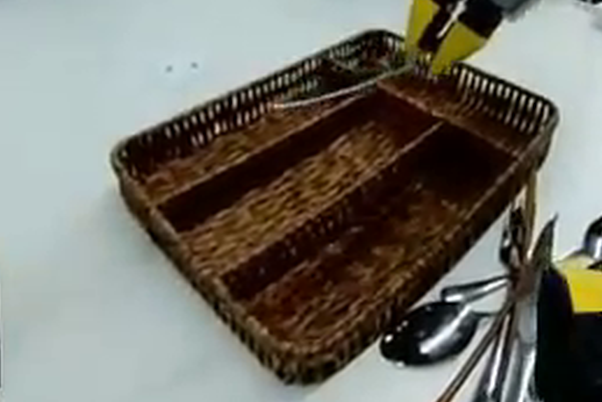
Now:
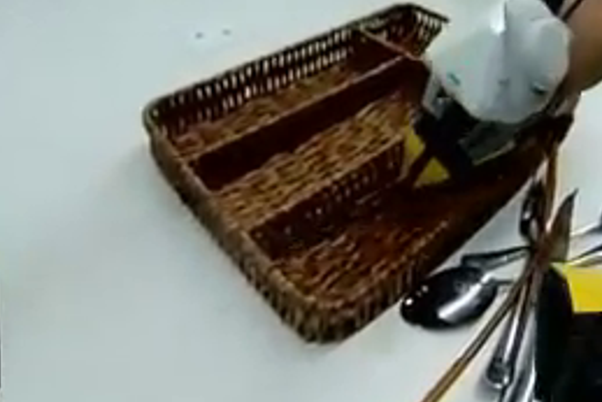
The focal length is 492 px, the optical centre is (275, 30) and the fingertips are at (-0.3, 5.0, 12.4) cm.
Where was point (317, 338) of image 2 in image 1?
[296, 380]
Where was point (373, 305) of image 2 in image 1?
[352, 346]
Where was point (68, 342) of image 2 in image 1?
[47, 389]
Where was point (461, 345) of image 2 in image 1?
[444, 380]
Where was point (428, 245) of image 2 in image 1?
[405, 283]
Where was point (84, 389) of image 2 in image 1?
out of view
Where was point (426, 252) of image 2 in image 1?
[403, 290]
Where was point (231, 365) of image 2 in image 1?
out of view
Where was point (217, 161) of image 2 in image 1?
[187, 202]
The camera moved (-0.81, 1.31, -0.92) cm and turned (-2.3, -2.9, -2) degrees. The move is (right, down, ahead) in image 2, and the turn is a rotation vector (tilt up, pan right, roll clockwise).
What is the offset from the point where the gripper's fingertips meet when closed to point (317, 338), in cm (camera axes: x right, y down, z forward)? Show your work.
In image 1: (296, 380)
Lens distortion: too large to triangulate
Depth by eye ≈ 26.3 cm
Right of the camera ≈ 2.6 cm
Down from the camera ≈ 19.2 cm
Offset = (right, down, depth) − fingertips = (2.6, 19.2, 26.3) − (-0.3, 5.0, 12.4) = (2.9, 14.2, 13.9) cm
Between the fingers? no
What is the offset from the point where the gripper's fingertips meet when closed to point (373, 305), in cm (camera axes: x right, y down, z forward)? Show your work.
In image 1: (352, 346)
Lens distortion: too large to triangulate
Depth by eye ≈ 26.9 cm
Right of the camera ≈ 6.1 cm
Down from the camera ≈ 17.2 cm
Offset = (right, down, depth) − fingertips = (6.1, 17.2, 26.9) − (-0.3, 5.0, 12.4) = (6.4, 12.2, 14.5) cm
Between the fingers? no
